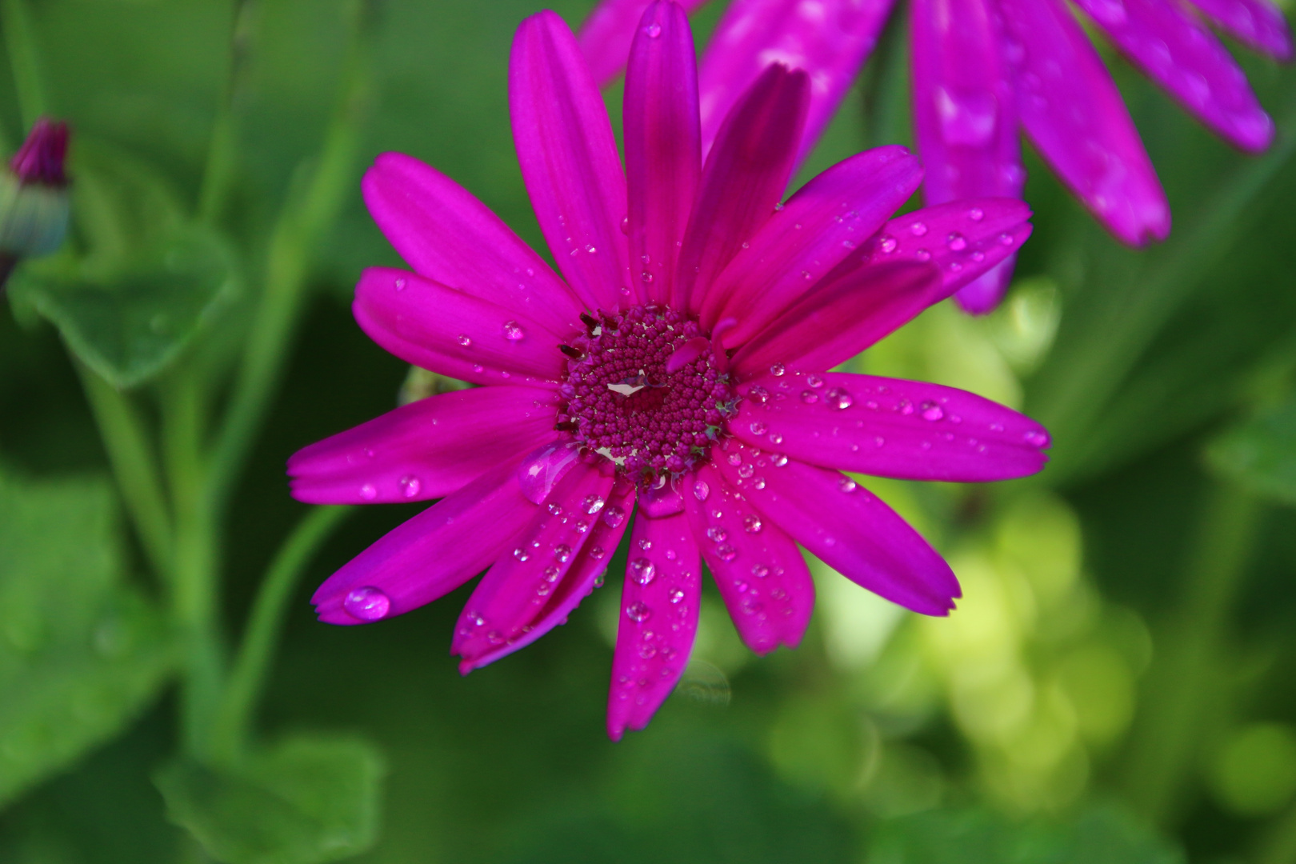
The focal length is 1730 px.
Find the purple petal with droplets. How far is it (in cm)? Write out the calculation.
Location: (888, 426)
Endpoints: (740, 408), (1046, 447)
Apparent size = √((1046 - 740)² + (447 - 408)²) = 308 px
Real size ≈ 2.1 cm
Distance from the camera = focal length × real size / apparent size = 1730 × 2.1 / 308 = 11.8 cm
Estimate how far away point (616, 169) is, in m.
0.125
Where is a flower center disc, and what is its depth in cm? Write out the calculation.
Location: (646, 391)
Endpoints: (594, 319), (696, 462)
Apparent size = √((696 - 594)² + (462 - 319)²) = 176 px
Real size ≈ 1.3 cm
Distance from the camera = focal length × real size / apparent size = 1730 × 1.3 / 176 = 12.8 cm
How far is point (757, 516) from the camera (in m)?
0.123
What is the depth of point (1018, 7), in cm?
14.8
